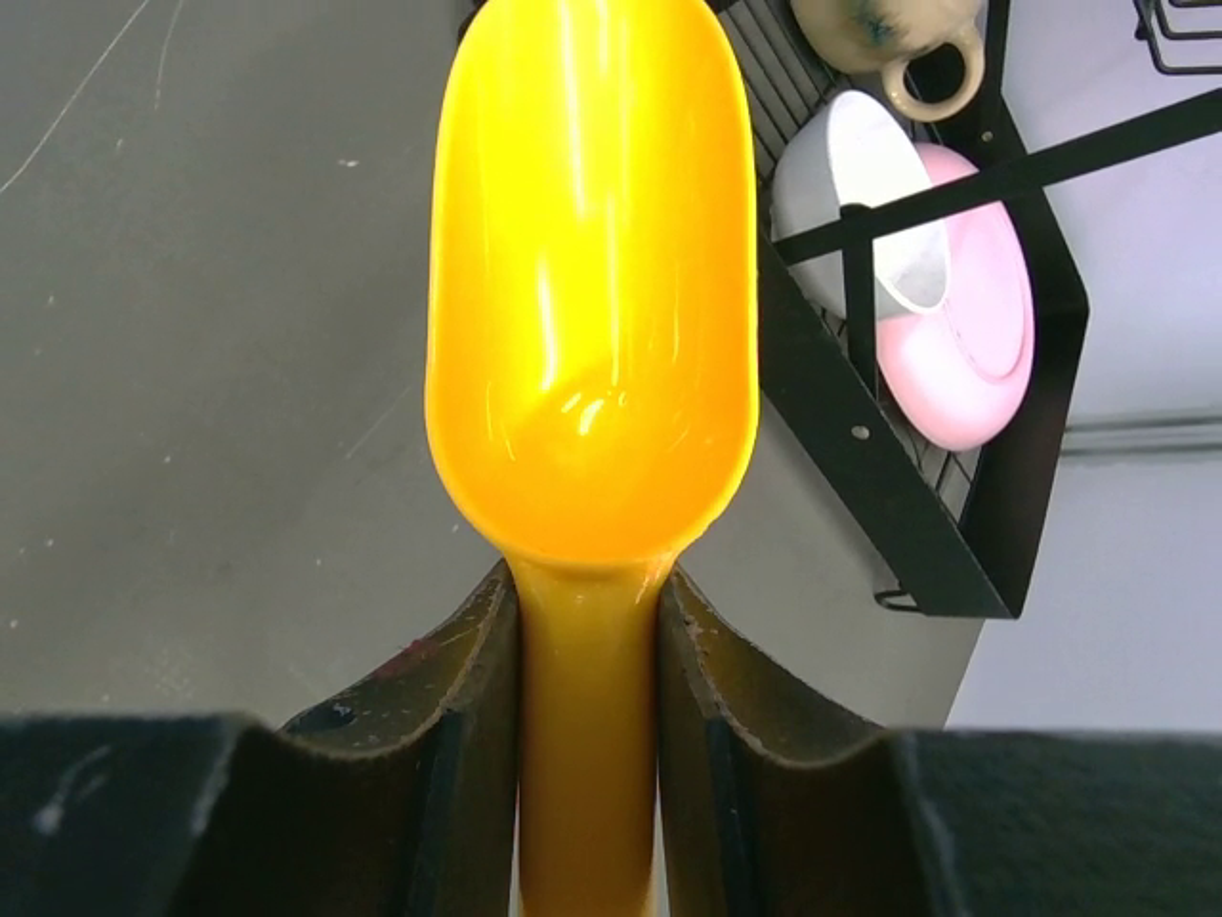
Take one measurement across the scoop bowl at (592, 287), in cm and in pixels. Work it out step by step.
True span ≈ 4.9 cm
Edge pixels: (432, 458), (749, 458)
Apparent span = 749 − 432 = 317 px
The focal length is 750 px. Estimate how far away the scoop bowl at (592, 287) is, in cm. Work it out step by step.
Distance from the camera = focal length × true span / apparent span = 750 × 4.9 / 317 = 11.6 cm
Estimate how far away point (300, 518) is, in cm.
25.6
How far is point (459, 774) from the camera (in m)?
0.062
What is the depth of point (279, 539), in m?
0.252
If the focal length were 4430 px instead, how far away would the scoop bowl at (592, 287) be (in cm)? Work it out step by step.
Distance from the camera = focal length × true span / apparent span = 4430 × 4.9 / 317 = 68.5 cm
